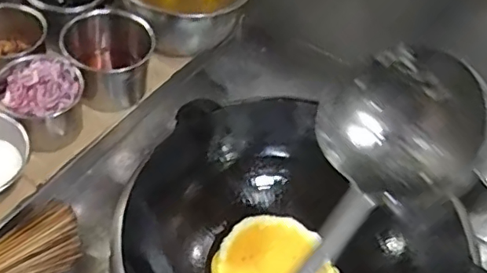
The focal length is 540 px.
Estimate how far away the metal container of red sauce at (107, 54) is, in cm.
93.9
